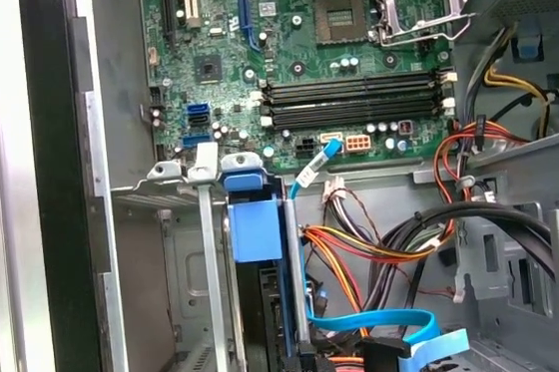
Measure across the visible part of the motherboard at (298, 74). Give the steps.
True size ≈ 23.5 cm
Edges: (148, 74), (447, 74)
Apparent size = 447 − 148 = 299 px
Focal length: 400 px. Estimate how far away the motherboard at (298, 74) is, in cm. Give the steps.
Distance from the camera = focal length × true size ÷ apparent size = 400 × 23.5 ÷ 299 = 31.4 cm
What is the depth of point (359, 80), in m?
0.312
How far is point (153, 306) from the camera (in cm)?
27.4
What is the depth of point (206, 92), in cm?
31.4
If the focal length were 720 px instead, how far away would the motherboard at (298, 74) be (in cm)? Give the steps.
Distance from the camera = focal length × true size ÷ apparent size = 720 × 23.5 ÷ 299 = 56.6 cm
